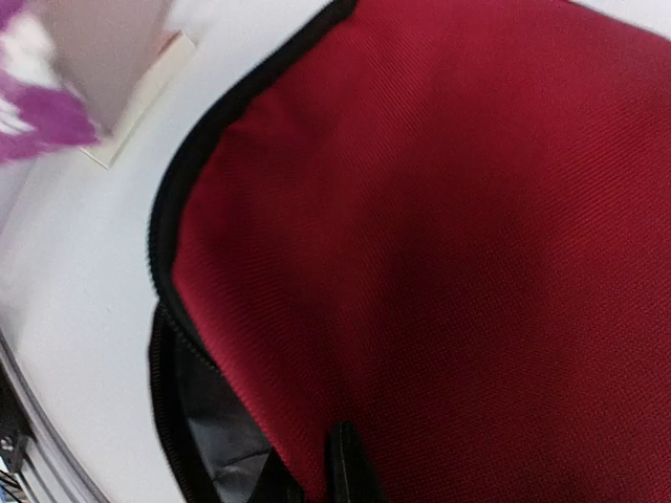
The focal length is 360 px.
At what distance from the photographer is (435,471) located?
9.0cm

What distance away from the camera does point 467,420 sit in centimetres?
9.7

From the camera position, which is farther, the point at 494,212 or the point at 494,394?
the point at 494,212

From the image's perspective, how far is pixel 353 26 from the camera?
0.17 m

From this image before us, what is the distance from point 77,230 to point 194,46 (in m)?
0.21

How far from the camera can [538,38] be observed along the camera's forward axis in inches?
5.53

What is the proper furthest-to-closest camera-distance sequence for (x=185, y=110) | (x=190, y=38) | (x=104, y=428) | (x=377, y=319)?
(x=190, y=38) > (x=185, y=110) > (x=104, y=428) > (x=377, y=319)

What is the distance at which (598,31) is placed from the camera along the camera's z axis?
0.430ft

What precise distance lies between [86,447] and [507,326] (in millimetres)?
301

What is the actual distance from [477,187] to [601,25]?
5.39 inches

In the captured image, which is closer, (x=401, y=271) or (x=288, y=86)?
(x=401, y=271)

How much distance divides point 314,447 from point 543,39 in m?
0.20

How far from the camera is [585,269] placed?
105 mm

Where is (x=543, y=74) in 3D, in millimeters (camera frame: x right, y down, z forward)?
(101, -83, 134)

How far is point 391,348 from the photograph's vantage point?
0.373 feet

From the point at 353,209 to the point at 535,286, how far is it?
0.241 feet

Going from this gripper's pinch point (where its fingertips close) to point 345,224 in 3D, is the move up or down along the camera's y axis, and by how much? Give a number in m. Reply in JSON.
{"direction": "up", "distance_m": 0.062}

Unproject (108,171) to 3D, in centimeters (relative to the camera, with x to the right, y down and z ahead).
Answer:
(-20.5, -7.5, 28.9)

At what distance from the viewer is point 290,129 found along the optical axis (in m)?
0.16

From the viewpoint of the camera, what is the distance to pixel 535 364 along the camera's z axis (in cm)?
9.9

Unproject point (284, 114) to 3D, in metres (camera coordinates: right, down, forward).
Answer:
(-0.020, -0.064, 0.160)

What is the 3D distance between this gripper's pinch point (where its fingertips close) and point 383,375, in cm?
2.5

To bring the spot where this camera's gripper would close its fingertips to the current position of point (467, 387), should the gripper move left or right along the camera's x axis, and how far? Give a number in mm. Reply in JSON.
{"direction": "right", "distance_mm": 41}

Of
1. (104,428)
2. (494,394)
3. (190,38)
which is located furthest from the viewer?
(190,38)

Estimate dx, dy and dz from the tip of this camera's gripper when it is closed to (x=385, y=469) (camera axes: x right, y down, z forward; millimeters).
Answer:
(15, 13, -2)

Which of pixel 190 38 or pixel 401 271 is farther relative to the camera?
pixel 190 38

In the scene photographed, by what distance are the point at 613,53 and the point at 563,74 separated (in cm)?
4.1
